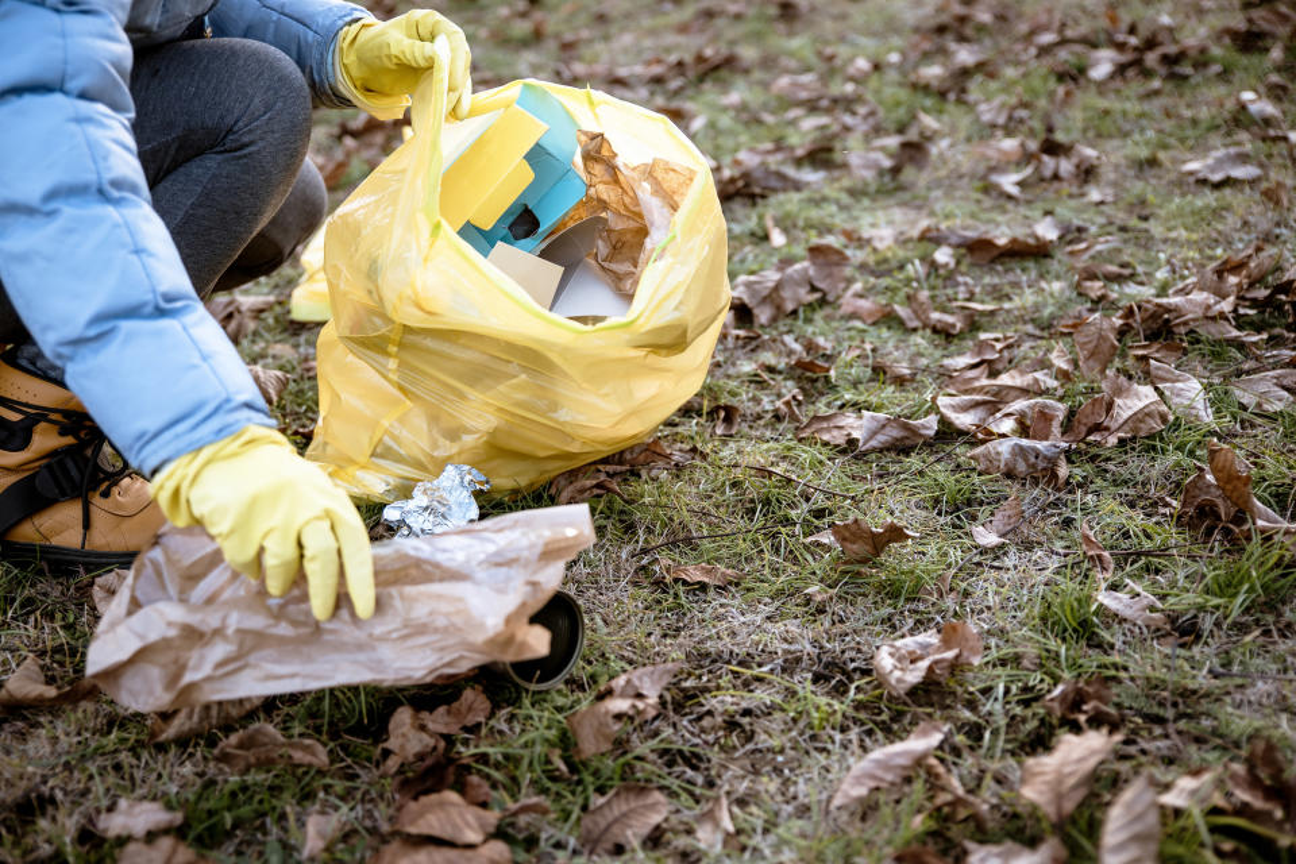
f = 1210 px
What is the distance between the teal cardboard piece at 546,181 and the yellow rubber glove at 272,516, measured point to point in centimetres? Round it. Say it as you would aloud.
forty-nine centimetres
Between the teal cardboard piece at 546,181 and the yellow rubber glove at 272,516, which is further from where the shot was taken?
the teal cardboard piece
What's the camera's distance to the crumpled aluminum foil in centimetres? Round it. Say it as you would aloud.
one hundred three centimetres
